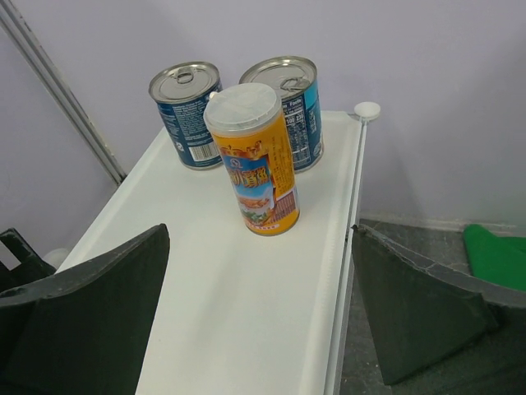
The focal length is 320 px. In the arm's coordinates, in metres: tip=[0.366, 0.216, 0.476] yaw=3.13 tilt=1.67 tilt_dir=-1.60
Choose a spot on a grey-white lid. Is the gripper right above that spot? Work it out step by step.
Grey-white lid: at (185, 81)
Spot straight below the gripper: (292, 352)
Error right in the picture ≈ -0.098 m
Error up in the picture ≈ 0.275 m
Picture right, in the arm's axes = (cos(yaw), sin(yaw)) = (cos(3.13), sin(3.13)) = (-1.000, 0.012)
Picture up, in the arm's axes = (-sin(yaw), cos(yaw)) = (-0.012, -1.000)
Move = error right × picture right + error up × picture up = -0.098 × (-1.000, 0.012) + 0.275 × (-0.012, -1.000) = (0.095, -0.276) m
Goal = tip + move = (0.366, 0.216) + (0.095, -0.276) = (0.461, -0.060) m
Distance to move = √(0.095² + (-0.276)²) = 0.292 m
Lined up (within 0.02 m)? 0.292 ≥ 0.02, so no
